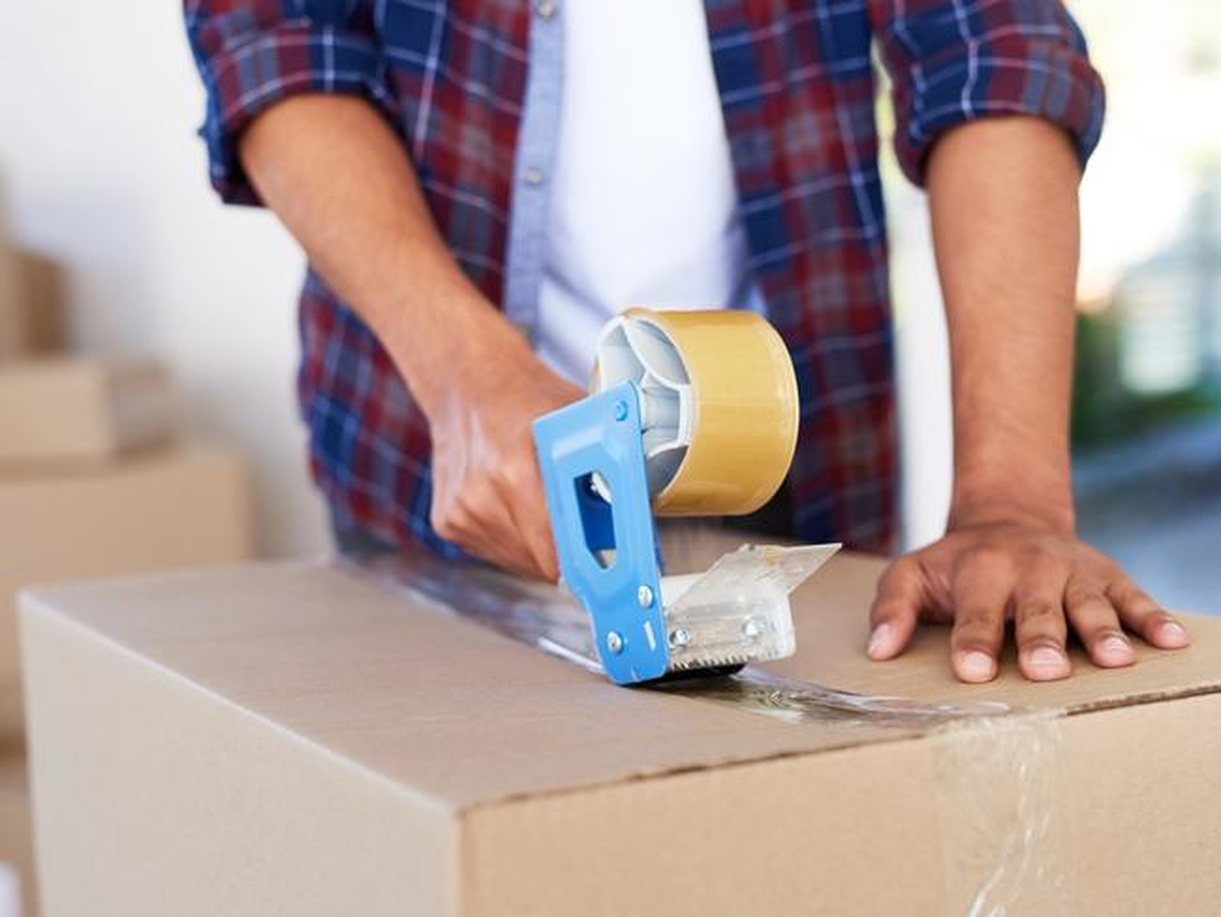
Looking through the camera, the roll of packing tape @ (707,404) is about 131.2 cm away.
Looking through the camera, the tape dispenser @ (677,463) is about 133.6 cm away.
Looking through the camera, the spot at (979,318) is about 168.4 cm away.
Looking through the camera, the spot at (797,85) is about 184.3 cm away.
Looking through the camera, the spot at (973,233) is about 170.7 cm away.
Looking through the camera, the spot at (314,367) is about 195.8 cm away.
